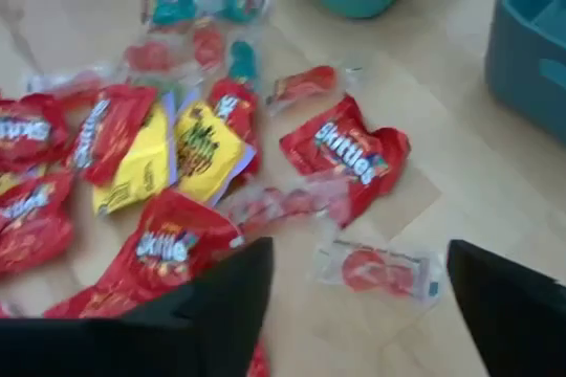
<question>Which side of the frame should the arm head for if it wants to touch the yellow packet near (146, 174): right or left?
A. left B. right</question>
<answer>A</answer>
<question>Copying the photo's arrangement of the yellow packet near (146, 174) and the glossy red packet near (29, 122) onto a shelf, which side would the glossy red packet near (29, 122) occupy, right or left?
A. right B. left</question>
<answer>B</answer>
